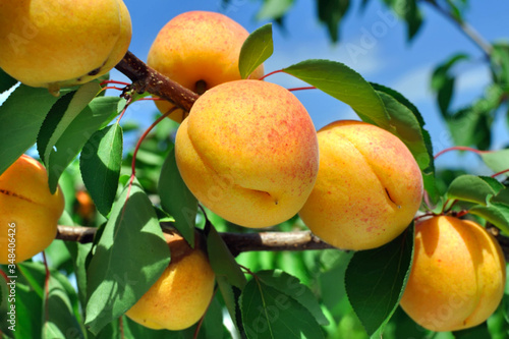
**The tree branch at pixel (229, 239): more than 20 cm from the lens or not? Reply YES or NO.**
YES

**The apricot at pixel (248, 153) and the sunlit leaf at pixel (379, 280): which is further from the camera?**
The sunlit leaf

**What depth would a depth sensor at the camera report for the point at (391, 221)?**
Approx. 27.6 cm

